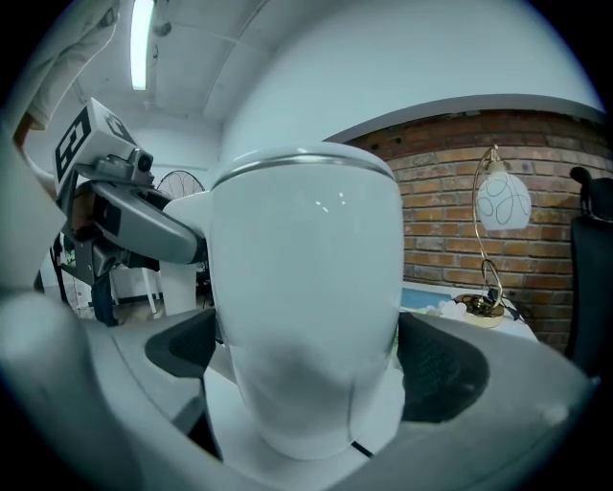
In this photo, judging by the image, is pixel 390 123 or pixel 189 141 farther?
pixel 189 141

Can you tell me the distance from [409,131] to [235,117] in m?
2.37

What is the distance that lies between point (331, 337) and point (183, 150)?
3.31 meters

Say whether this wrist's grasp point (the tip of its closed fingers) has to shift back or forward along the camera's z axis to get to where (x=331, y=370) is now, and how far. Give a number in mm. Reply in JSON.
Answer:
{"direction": "back", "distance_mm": 51}

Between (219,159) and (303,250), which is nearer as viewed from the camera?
(303,250)

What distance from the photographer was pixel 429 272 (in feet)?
1.68

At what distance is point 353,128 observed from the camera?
0.56 metres

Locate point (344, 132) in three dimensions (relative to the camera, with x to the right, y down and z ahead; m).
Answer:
(0.188, -0.538, 0.598)

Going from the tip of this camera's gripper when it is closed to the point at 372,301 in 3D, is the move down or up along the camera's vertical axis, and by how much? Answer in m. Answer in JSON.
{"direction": "up", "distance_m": 0.027}

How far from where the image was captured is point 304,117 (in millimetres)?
738

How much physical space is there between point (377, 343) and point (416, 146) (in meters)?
0.79

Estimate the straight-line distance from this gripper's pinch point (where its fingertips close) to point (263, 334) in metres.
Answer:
0.05

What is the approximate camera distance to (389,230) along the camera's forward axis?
60 millimetres

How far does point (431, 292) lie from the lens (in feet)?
1.33

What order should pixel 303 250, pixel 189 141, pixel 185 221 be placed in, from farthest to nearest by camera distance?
pixel 189 141 → pixel 185 221 → pixel 303 250

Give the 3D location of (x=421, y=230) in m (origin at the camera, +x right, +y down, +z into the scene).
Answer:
(0.503, -0.051, 0.528)

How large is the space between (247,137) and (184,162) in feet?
5.33

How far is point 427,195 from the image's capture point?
1.617 feet

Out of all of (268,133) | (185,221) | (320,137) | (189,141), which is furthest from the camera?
(189,141)

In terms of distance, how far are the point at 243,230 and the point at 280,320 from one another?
39 mm

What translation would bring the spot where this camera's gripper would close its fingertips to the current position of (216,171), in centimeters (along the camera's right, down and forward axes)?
(-169.3, -141.1, 223.0)

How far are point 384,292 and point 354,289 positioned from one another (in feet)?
0.06

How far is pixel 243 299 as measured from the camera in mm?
58

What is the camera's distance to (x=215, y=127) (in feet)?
7.12

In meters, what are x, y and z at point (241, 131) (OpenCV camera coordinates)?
(-0.796, -1.369, 1.445)

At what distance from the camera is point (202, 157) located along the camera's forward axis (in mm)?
2113
